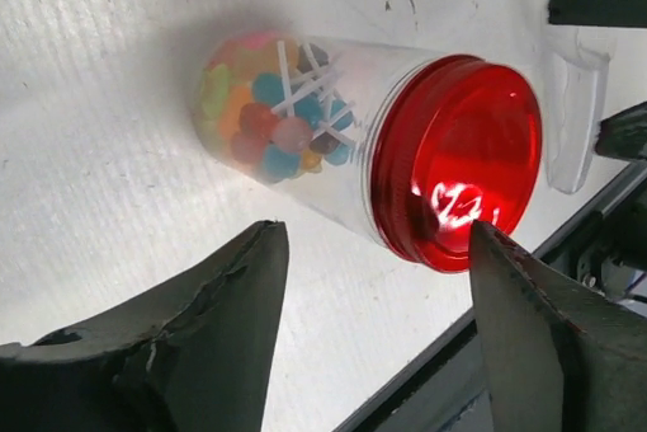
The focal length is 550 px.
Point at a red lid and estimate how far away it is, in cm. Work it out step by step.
Location: (458, 150)
Endpoints: (422, 262), (488, 63)
Size in the image = sqrt((488 - 422)^2 + (262 - 63)^2) = 210 px
Actual size ≈ 5.7 cm
Distance from the camera = focal length * actual size / size in the image = 550 * 5.7 / 210 = 14.9 cm
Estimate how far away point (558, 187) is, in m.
0.444
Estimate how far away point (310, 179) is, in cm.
17.5
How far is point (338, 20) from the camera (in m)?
0.264
